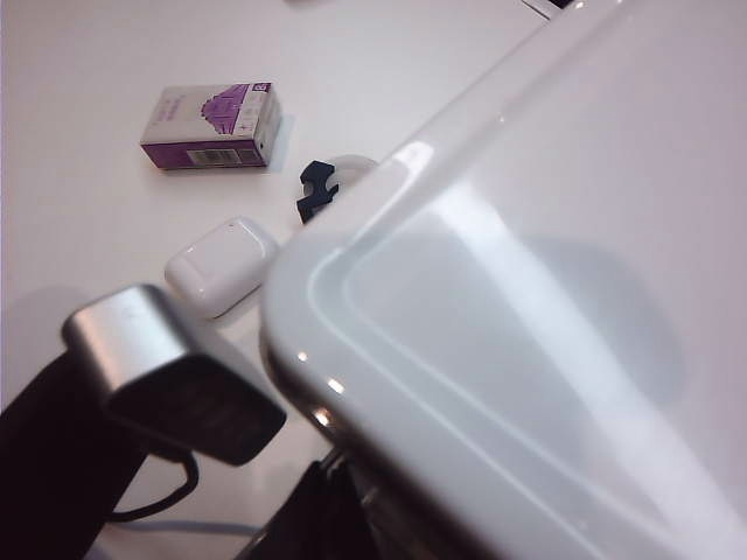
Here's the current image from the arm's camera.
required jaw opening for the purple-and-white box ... 0.055 m
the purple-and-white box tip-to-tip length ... 0.081 m
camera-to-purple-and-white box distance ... 0.325 m
